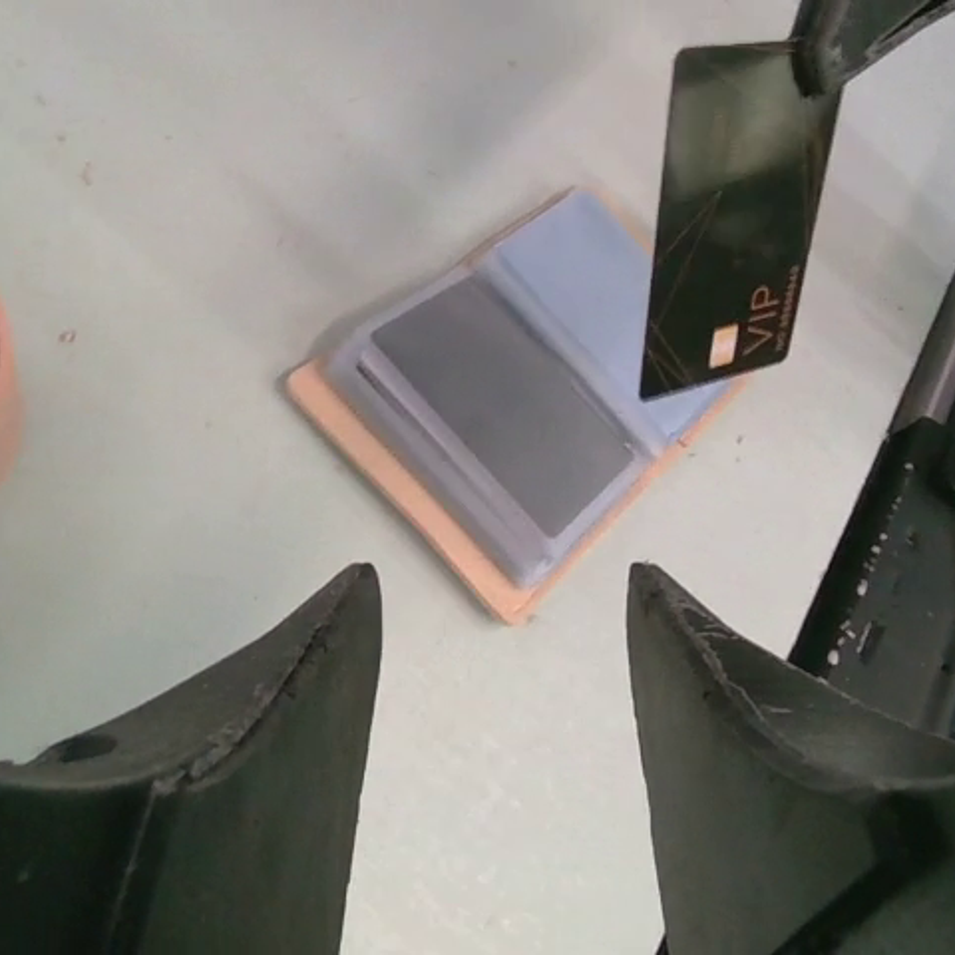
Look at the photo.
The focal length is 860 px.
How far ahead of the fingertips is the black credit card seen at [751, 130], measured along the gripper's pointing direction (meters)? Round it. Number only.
0.11
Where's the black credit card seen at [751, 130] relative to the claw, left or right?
right
